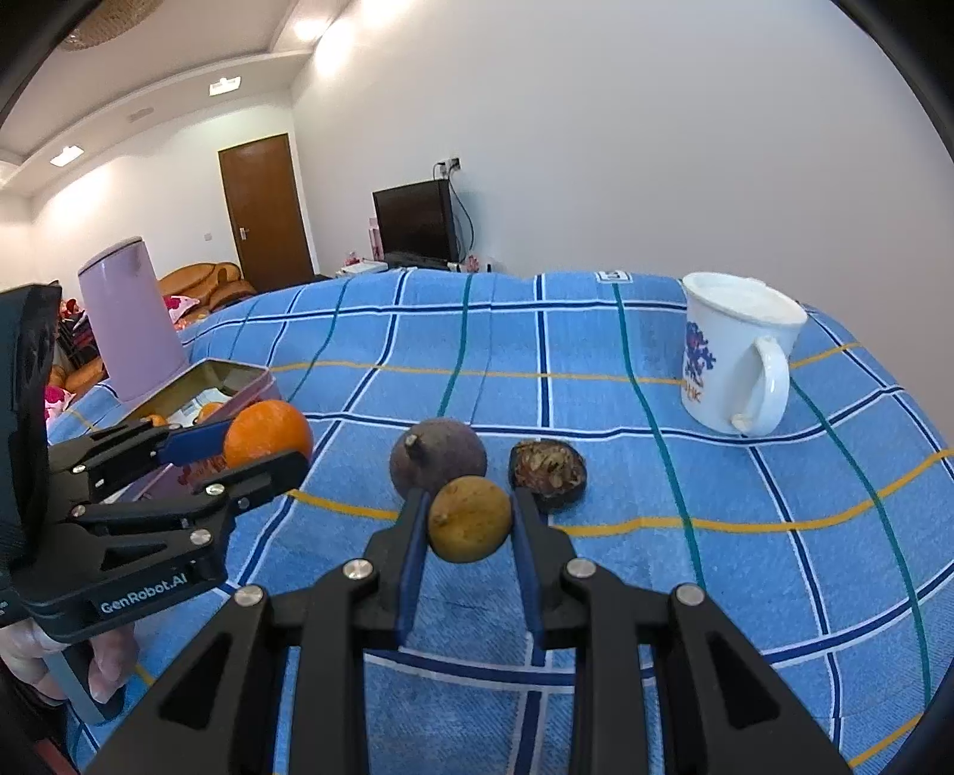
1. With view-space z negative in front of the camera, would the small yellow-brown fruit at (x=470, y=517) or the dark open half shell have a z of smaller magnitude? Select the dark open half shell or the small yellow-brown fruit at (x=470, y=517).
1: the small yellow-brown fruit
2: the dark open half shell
1
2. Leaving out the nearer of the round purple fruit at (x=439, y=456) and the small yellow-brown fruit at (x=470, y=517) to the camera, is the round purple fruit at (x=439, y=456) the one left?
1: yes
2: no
1
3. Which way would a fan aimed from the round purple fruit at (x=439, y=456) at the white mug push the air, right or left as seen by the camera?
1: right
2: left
1
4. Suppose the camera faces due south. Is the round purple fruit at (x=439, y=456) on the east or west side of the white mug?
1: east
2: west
1
